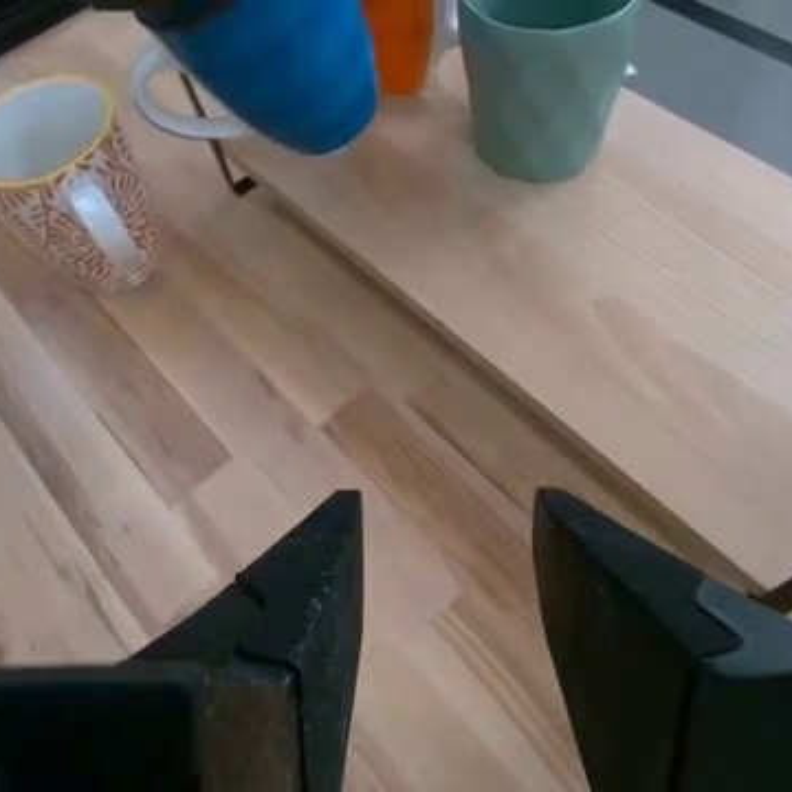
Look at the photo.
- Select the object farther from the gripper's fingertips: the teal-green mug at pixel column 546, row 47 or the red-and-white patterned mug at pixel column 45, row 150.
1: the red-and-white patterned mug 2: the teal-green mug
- 1
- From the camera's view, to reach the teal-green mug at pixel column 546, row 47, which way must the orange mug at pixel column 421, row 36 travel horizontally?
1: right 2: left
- 1
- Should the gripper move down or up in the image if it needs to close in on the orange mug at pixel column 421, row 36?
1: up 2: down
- 1
